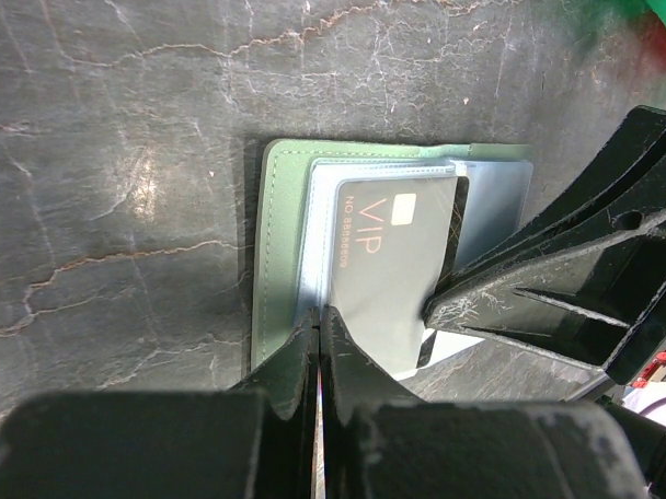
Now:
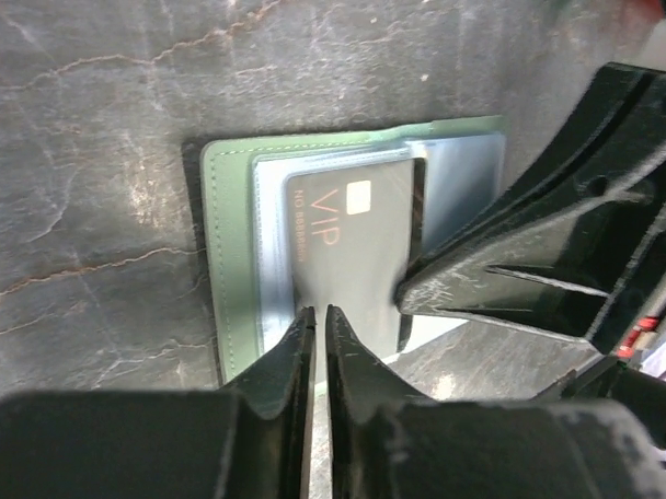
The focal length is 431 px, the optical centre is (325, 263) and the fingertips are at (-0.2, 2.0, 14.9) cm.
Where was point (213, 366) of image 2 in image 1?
[244, 364]
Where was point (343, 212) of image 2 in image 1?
[387, 222]
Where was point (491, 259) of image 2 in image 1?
[519, 282]
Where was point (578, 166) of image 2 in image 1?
[612, 200]
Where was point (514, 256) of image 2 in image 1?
[542, 281]
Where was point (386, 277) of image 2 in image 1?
[417, 291]
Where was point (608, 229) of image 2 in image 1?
[632, 263]
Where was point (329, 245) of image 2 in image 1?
[370, 254]
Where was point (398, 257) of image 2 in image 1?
[431, 272]
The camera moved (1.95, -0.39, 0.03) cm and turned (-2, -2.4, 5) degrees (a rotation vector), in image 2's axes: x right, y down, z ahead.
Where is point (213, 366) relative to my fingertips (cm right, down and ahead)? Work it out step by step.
In image 1: (244, 364)
Lens distortion: small
Corrected for the turn = (244, 364) rotated by (2, 2.4, -5) degrees = (271, 353)
Parallax in x = 271 - 213 = 58 px
Pixels from centre = 271 - 325 = -54 px
Depth = (focal length * move right - pixels from centre * move ahead) / parallax = (431 * 1.95 - (-54) * 0.03) / 58 = (840.45 - (-1.62)) / 58 = 842.07 / 58 = 14.5 cm
Right of the camera = (x - centre x) * depth / focal length = (213 - 325) * 14.5 / 431 = -3.8 cm
Down from the camera = (y - centre y) * depth / focal length = (366 - 263) * 14.5 / 431 = 3.5 cm
From the fingertips = (right, down, depth) - fingertips = (-3.8, 3.5, 14.5) - (-0.2, 2.0, 14.9) = (-3.6, 1.5, -0.4) cm
Between the fingers? maybe
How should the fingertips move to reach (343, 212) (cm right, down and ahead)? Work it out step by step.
In image 1: (387, 222)
Lens distortion: small
Corrected for the turn = (387, 222) rotated by (2, 2.4, -5) degrees = (401, 200)
Parallax in x = 401 - 343 = 58 px
Pixels from centre = 401 - 325 = 76 px
Depth = (focal length * move right - pixels from centre * move ahead) / parallax = (431 * 1.95 - 76 * 0.03) / 58 = (840.45 - 2.28) / 58 = 838.17 / 58 = 14.5 cm
Right of the camera = (x - centre x) * depth / focal length = (343 - 325) * 14.5 / 431 = 0.6 cm
Down from the camera = (y - centre y) * depth / focal length = (212 - 263) * 14.5 / 431 = -1.7 cm
From the fingertips = (right, down, depth) - fingertips = (0.6, -1.7, 14.5) - (-0.2, 2.0, 14.9) = (0.8, -3.7, -0.4) cm
Between the fingers? no
